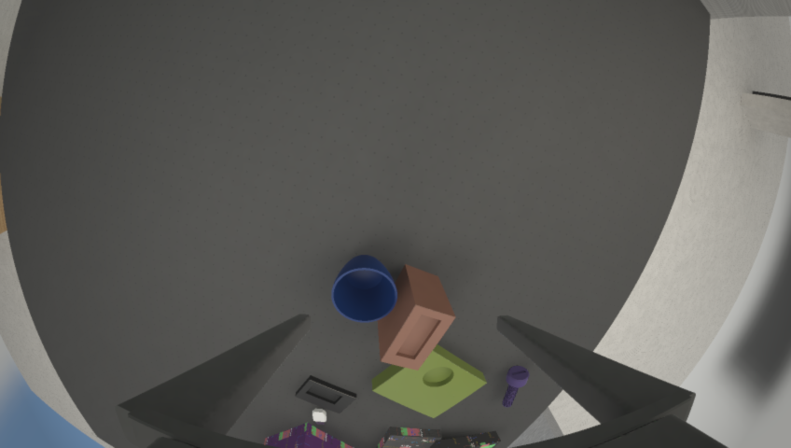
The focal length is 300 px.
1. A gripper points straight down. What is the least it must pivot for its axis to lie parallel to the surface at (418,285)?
0°
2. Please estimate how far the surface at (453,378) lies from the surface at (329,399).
17 cm
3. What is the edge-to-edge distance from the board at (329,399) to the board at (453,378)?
4 cm
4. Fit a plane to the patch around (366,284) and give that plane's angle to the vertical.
88°
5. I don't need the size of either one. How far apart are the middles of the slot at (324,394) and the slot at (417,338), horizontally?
18 cm
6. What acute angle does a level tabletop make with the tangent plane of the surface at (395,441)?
0°
